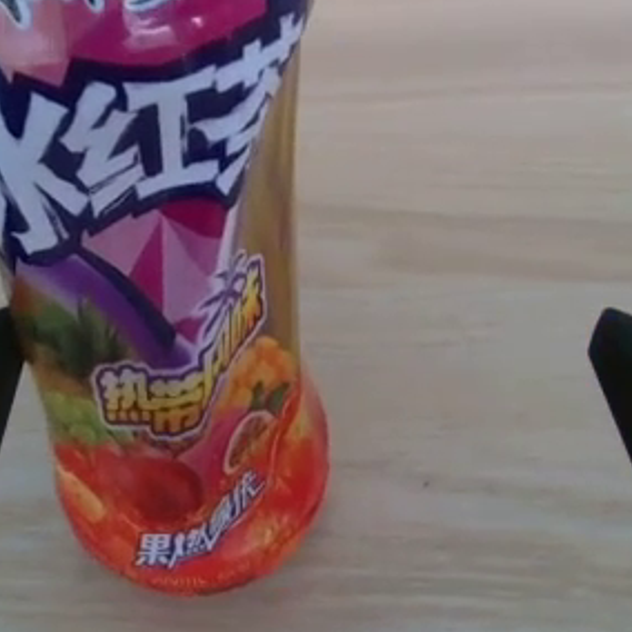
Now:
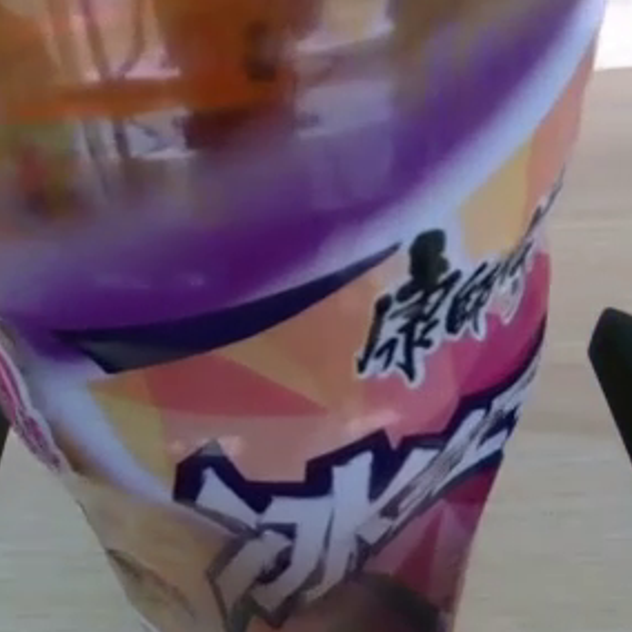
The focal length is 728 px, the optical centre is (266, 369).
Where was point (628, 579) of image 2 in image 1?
[539, 392]
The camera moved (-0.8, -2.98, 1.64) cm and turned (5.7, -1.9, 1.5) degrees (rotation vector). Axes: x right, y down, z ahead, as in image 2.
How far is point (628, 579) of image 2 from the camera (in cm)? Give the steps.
In image 1: (539, 392)
Lens distortion: small
Corrected for the turn = (539, 392) rotated by (-5.7, 1.9, -1.5) degrees = (571, 458)
Disparity in y = 458 - 579 = -121 px
Pixels from centre = 458 - 369 = 89 px
Depth = (focal length * move down - pixels from centre * move ahead) / disparity = (728 * (-2.98) - 89 * 1.64) / (-121) = (-2169.44 - 145.96) / (-121) = -2315.4 / (-121) = 19.1 cm
